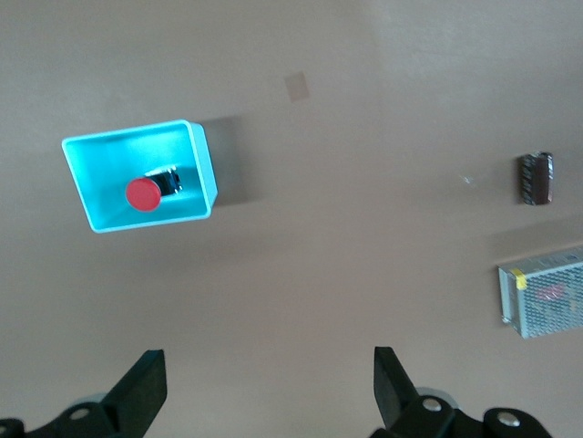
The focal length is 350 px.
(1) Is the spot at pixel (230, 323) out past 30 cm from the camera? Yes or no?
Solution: Yes.
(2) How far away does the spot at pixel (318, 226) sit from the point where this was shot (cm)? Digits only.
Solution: 47.4
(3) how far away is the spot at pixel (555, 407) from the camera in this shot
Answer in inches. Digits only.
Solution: 22.3
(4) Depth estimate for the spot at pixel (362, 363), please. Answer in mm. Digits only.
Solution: 546
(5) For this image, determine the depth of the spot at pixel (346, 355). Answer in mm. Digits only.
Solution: 541
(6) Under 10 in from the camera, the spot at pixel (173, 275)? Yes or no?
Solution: No.
